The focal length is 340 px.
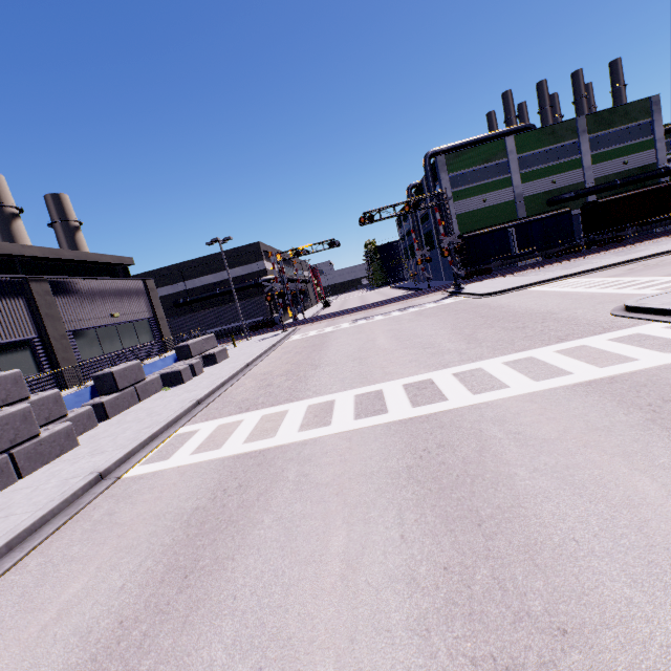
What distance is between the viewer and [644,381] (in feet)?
21.0

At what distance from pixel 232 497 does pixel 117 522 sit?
2163 millimetres

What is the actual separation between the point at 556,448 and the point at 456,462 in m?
1.47

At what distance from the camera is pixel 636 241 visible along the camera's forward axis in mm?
33750

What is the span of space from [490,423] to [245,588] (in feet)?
15.7

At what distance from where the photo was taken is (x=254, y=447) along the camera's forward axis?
7863 mm

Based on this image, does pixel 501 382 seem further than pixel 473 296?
No

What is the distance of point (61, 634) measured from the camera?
392cm

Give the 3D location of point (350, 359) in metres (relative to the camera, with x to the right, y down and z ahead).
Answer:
(0.66, 1.03, 14.60)

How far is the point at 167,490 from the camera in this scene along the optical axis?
22.4 feet

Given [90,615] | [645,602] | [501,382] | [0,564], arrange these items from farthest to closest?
[501,382]
[0,564]
[90,615]
[645,602]

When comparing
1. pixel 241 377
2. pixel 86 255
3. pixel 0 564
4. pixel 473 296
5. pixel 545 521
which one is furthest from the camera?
pixel 86 255

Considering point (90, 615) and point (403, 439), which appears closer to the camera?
point (90, 615)

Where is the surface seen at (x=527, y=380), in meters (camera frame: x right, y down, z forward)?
(4.46, 1.03, 7.77)

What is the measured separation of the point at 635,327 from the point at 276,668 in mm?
11564

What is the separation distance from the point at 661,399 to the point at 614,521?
3335 millimetres

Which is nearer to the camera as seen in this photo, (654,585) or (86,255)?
(654,585)

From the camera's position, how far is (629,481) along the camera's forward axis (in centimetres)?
407

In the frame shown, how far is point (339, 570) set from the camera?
384 centimetres

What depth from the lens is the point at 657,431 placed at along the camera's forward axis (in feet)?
15.9

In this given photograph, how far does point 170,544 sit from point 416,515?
12.2 feet

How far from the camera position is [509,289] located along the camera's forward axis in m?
22.8

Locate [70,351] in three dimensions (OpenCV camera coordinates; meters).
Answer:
(-12.03, 0.74, 15.24)
